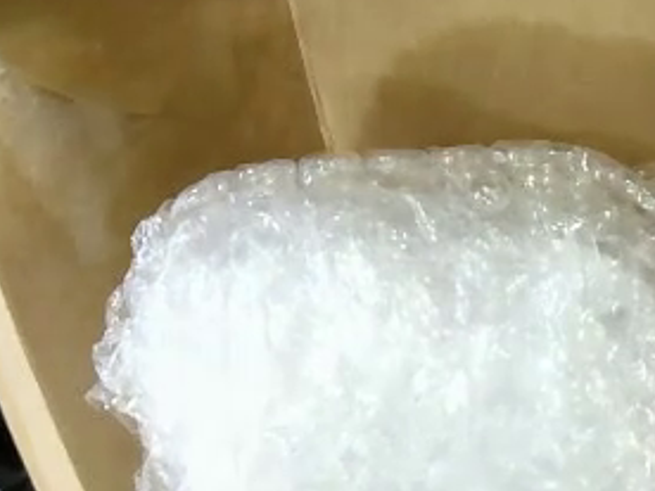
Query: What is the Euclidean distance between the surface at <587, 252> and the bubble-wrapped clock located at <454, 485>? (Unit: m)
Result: 0.032 meters
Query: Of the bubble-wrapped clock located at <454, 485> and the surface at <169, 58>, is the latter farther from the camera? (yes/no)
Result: Yes
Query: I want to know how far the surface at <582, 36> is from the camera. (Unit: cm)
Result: 14.9 centimeters
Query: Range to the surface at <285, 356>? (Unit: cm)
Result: 10.3 centimeters
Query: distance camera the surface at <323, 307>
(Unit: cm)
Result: 10.2 centimeters
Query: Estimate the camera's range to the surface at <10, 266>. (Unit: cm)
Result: 14.5 centimeters
